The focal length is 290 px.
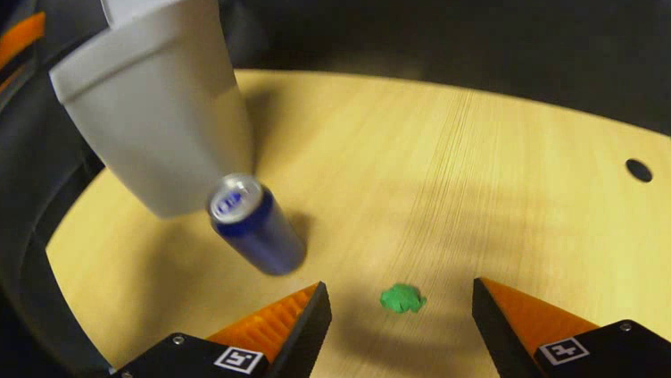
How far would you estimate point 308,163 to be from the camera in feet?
1.284

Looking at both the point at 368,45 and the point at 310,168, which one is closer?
the point at 310,168

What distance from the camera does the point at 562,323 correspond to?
7.6 cm

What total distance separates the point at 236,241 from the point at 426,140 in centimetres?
30.4

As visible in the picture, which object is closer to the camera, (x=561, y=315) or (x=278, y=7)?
(x=561, y=315)

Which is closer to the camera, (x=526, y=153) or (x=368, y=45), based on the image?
(x=526, y=153)

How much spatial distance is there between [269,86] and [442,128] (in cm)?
37.5

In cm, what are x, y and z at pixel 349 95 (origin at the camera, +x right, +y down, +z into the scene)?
(2.1, -19.4, 49.7)

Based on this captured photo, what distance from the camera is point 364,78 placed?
1.762 feet

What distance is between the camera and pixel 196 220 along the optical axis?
0.348 meters

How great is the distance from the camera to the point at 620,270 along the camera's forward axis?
8.01 inches

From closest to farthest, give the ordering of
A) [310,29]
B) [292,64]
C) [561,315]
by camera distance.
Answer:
[561,315]
[310,29]
[292,64]

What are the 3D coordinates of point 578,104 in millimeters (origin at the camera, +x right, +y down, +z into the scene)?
(490, -190, 401)

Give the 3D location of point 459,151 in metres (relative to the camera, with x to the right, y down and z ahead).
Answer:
(0.174, -0.059, 0.370)

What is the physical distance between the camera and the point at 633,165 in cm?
29.8

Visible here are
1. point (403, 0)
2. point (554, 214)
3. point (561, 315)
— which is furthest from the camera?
point (403, 0)

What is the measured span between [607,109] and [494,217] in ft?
1.460

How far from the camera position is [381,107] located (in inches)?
18.03

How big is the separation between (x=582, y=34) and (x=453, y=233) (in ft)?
1.503

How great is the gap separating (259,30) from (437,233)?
51.8 cm

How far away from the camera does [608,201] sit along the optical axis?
0.272 meters

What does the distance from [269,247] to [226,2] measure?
1.688 feet

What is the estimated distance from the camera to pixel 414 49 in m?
0.452
